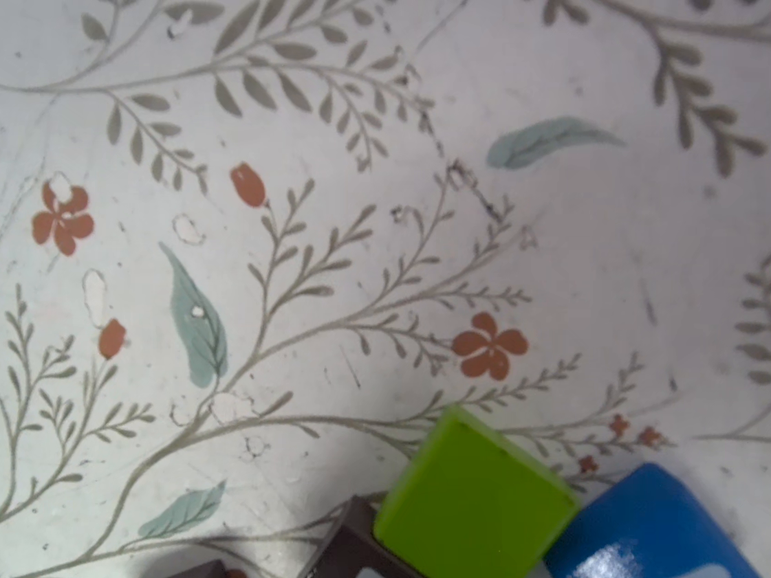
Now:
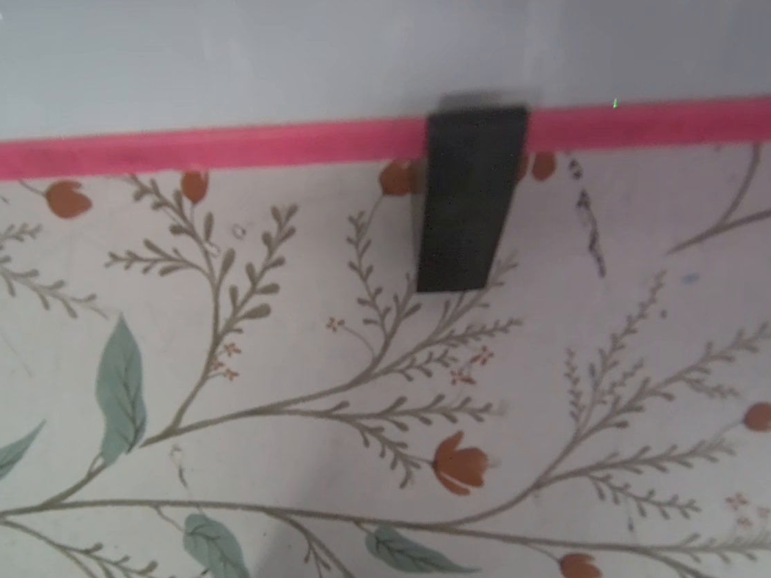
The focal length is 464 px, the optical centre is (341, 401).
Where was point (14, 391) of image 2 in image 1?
out of view
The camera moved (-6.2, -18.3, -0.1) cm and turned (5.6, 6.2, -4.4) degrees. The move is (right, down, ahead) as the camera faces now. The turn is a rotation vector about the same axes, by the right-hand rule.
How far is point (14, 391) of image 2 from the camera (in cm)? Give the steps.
In image 1: out of view, so can't triangulate
Depth: about 10.2 cm
